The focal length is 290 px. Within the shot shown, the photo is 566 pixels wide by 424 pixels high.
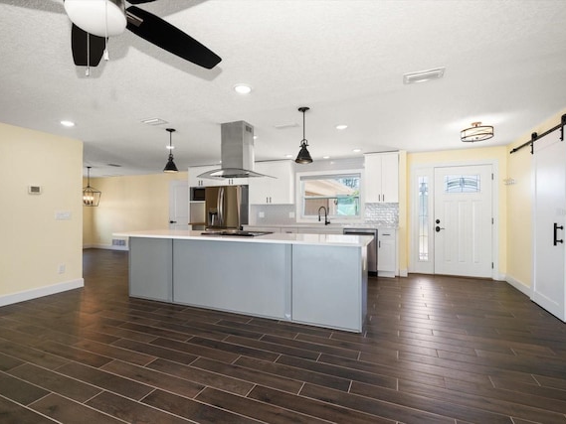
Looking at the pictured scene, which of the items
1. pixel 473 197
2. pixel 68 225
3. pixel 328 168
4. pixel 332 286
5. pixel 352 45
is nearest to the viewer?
pixel 352 45

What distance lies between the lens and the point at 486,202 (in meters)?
5.17

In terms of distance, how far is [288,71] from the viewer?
237 centimetres

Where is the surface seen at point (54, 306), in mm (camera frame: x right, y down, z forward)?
(-2856, 1178, 3559)

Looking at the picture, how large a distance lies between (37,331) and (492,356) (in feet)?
13.5

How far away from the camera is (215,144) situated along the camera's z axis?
4.85 metres

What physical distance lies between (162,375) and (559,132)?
457cm

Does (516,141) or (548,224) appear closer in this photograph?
(548,224)

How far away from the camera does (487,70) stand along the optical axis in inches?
92.4

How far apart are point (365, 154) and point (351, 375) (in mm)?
4355

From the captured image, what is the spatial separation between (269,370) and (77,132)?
411 cm

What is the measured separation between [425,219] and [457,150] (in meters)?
1.35

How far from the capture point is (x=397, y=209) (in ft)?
18.5

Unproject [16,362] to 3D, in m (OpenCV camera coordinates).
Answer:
(-2.08, 1.18, 2.21)

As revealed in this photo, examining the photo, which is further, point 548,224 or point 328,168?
point 328,168

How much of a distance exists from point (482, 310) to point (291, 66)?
347 cm

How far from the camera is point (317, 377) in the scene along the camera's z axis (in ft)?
6.73

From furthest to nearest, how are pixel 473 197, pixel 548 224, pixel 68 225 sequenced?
pixel 473 197
pixel 68 225
pixel 548 224

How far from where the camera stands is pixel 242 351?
244 centimetres

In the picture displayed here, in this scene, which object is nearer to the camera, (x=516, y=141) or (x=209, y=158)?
(x=516, y=141)

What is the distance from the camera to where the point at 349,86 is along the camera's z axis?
266 centimetres

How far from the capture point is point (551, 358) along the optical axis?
7.78ft

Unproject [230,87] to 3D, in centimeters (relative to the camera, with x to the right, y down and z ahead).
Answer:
(-49, -114, 266)
